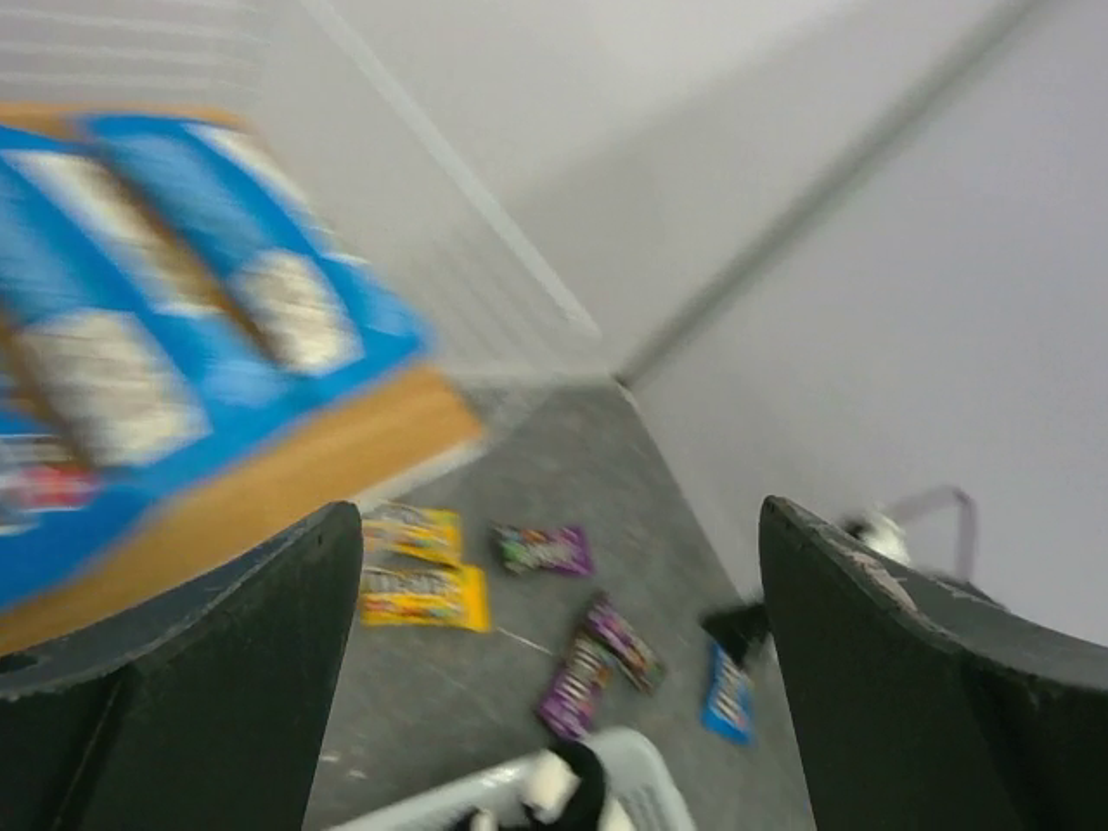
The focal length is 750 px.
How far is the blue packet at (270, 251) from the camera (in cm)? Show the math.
True span ~ 13.1 cm
Endpoints: (163, 117), (374, 380)
Apparent span = sqrt((374 - 163)**2 + (380 - 117)**2) = 337 px
Distance = focal length * true span / apparent span = 750 * 13.1 / 337 = 29.2 cm
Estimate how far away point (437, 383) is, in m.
0.310
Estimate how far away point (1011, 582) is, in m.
0.822
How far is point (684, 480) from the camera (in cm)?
109.6
